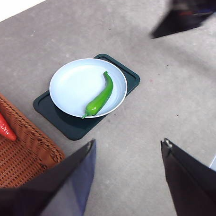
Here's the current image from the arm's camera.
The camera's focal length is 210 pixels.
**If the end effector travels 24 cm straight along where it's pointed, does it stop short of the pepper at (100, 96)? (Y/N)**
Y.

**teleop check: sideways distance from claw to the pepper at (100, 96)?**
76 mm left.

